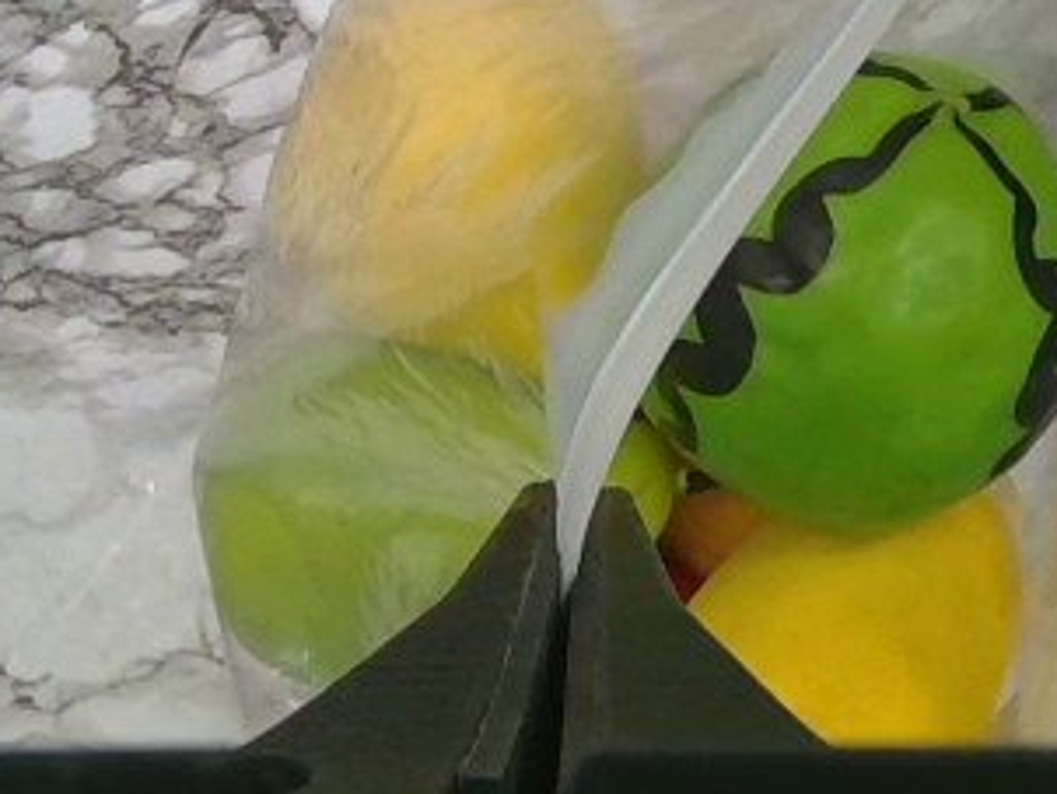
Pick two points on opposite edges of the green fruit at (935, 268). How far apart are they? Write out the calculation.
Actual size ≈ 7.4 cm
Endpoints: (775, 509), (1031, 125)
Apparent size = sqrt((1031 - 775)^2 + (509 - 125)^2) = 462 px
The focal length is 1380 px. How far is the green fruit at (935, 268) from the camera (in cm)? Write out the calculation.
Distance = focal length * actual size / apparent size = 1380 * 7.4 / 462 = 22.1 cm
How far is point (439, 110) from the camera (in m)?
0.235
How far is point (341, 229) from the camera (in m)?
0.241
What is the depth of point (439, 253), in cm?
23.4
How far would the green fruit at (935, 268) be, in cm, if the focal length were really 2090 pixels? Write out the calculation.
Distance = focal length * actual size / apparent size = 2090 * 7.4 / 462 = 33.5 cm
